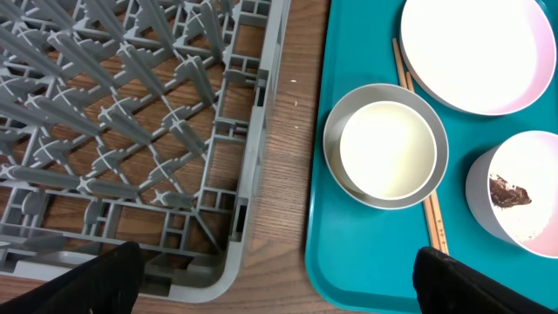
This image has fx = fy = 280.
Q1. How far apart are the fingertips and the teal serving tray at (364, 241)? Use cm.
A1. 22.3

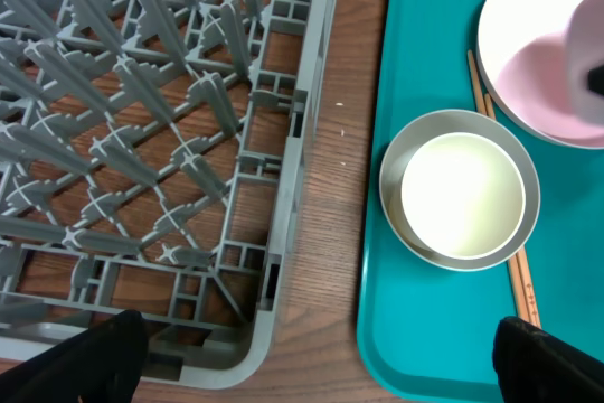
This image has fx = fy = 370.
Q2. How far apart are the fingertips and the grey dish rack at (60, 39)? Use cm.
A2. 33.0

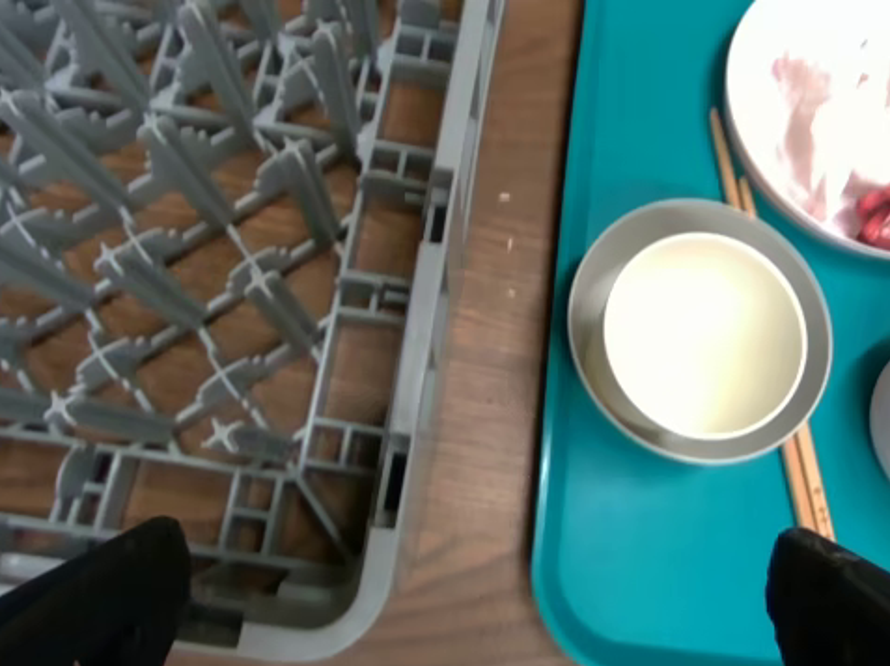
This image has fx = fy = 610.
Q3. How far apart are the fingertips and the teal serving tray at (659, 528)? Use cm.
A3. 22.3

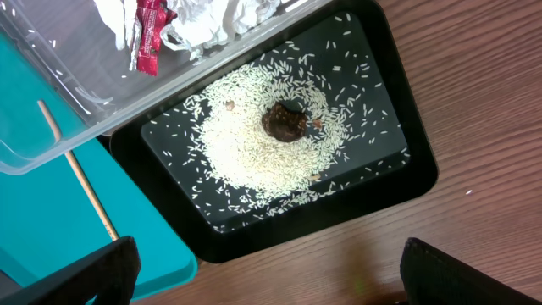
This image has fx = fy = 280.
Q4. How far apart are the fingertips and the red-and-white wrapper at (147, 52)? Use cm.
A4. 19.7

